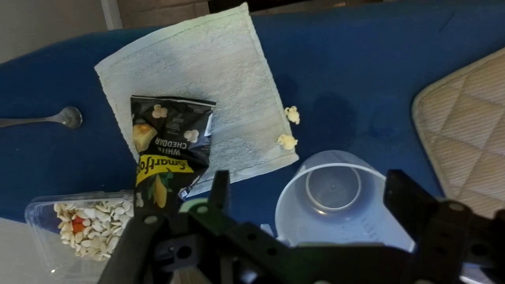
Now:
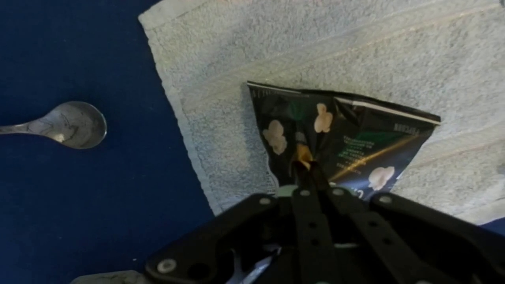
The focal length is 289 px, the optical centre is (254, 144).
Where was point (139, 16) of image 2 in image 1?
[94, 67]
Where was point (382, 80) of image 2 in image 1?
[205, 94]
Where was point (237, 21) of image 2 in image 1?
[135, 68]
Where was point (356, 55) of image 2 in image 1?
[191, 81]
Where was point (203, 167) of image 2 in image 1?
[126, 136]
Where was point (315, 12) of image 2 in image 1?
[169, 62]
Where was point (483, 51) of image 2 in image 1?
[253, 78]
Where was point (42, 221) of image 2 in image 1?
[59, 164]
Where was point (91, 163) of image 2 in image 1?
[79, 135]
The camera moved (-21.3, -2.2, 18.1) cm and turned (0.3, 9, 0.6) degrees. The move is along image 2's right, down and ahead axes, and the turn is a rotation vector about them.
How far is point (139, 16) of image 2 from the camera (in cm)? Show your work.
Same point in image 1: (94, 67)
Lens distortion: small
Without the rotation = (94, 67) rotated by (-0.3, -9, -0.6) degrees = (28, 62)
Disparity in x = 28 − 139 = -111 px
Pixels from centre = 28 − 254 = -226 px
Depth = (focal length × move right − pixels from centre × move ahead) / disparity = (289 × (-21.3) − (-226) × 18.1) / (-111) = (-6155.7 − (-4090.6)) / (-111) = -2065.1 / (-111) = 18.6 cm
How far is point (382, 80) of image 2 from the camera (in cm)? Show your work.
Same point in image 1: (205, 94)
Lens distortion: small
Without the rotation = (205, 94) rotated by (-0.3, -9, -0.6) degrees = (156, 94)
Disparity in x = 156 − 382 = -226 px
Pixels from centre = 156 − 254 = -98 px
Depth = (focal length × move right − pixels from centre × move ahead) / disparity = (289 × (-21.3) − (-98) × 18.1) / (-226) = (-6155.7 − (-1773.8)) / (-226) = -4381.9 / (-226) = 19.4 cm
